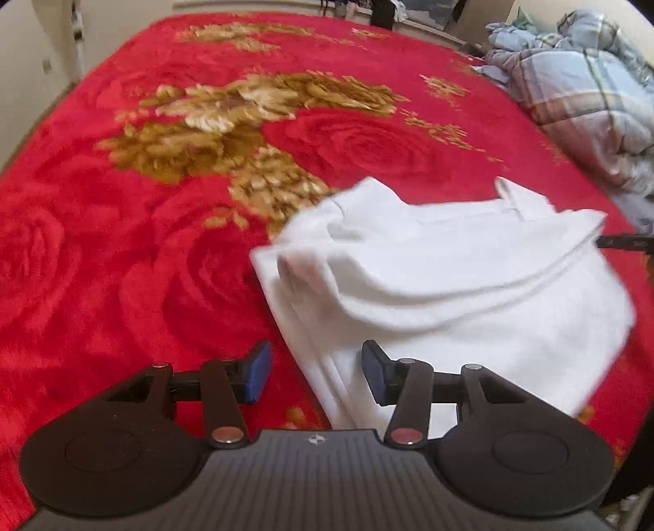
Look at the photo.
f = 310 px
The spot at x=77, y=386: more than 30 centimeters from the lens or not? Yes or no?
No.
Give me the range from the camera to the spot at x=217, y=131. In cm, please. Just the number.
33.0
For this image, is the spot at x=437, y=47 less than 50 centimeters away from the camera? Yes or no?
No.
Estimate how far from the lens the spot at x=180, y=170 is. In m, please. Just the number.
0.276
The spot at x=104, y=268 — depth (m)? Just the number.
0.196
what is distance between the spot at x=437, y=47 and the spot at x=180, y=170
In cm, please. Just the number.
161.7
